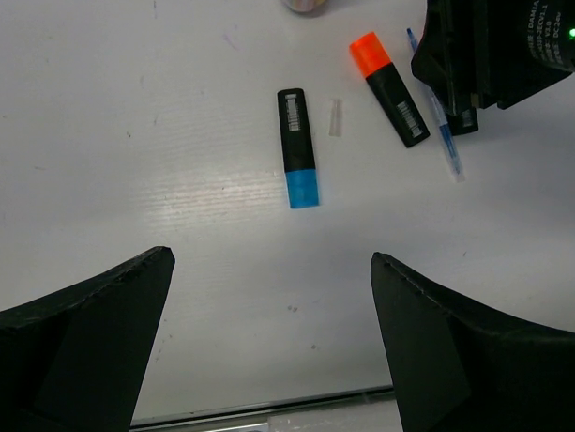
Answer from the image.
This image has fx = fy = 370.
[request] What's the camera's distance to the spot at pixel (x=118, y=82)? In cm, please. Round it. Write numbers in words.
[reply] Thirty-three centimetres.
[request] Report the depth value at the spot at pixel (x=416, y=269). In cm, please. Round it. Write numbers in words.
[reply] Thirty-four centimetres.
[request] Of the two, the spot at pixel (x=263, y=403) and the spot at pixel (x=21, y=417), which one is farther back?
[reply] The spot at pixel (x=263, y=403).
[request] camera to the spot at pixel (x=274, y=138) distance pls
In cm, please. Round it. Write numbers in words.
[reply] Thirty-three centimetres.
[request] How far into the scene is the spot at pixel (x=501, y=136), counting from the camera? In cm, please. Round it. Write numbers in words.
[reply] Thirty-three centimetres.
